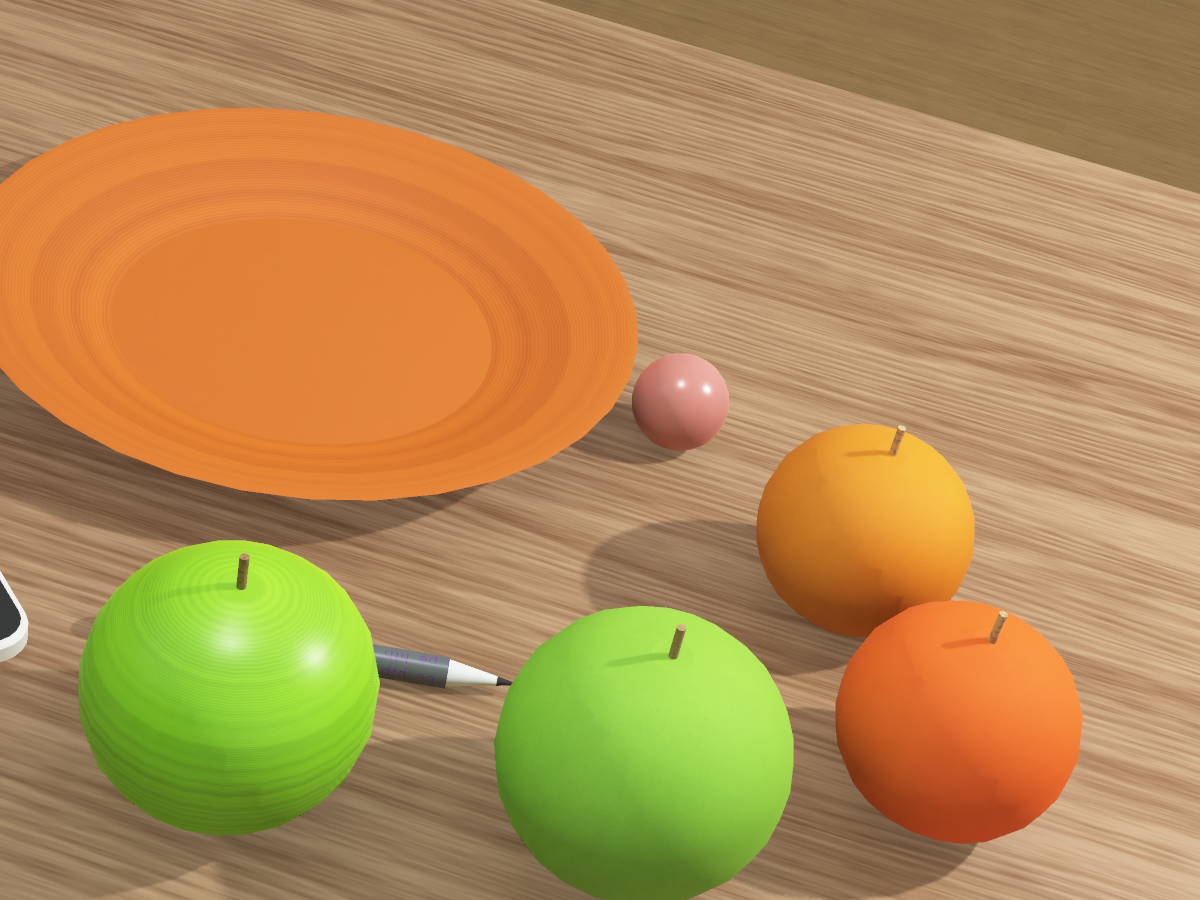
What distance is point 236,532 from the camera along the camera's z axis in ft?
2.045

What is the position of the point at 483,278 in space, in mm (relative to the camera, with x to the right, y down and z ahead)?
(-43, -64, 746)

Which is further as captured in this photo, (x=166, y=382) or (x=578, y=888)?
(x=166, y=382)

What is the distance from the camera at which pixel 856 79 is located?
2.474 meters

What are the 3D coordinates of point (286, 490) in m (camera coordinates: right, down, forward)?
(-0.095, 0.012, 0.608)

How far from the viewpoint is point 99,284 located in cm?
69.9

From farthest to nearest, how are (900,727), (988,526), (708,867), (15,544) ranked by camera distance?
1. (988,526)
2. (15,544)
3. (900,727)
4. (708,867)

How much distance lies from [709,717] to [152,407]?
0.242 m

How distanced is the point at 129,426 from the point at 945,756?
0.271 m

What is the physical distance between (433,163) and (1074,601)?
295 millimetres

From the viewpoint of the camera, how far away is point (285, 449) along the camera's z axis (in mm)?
648

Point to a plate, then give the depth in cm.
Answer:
(306, 304), 71.7 cm

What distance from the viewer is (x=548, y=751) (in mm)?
503

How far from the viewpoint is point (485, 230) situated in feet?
2.498

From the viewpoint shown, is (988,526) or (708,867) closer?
(708,867)

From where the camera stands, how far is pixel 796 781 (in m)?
0.586

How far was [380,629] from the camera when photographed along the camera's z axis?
0.602m

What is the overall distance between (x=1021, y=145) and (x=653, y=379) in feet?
1.067
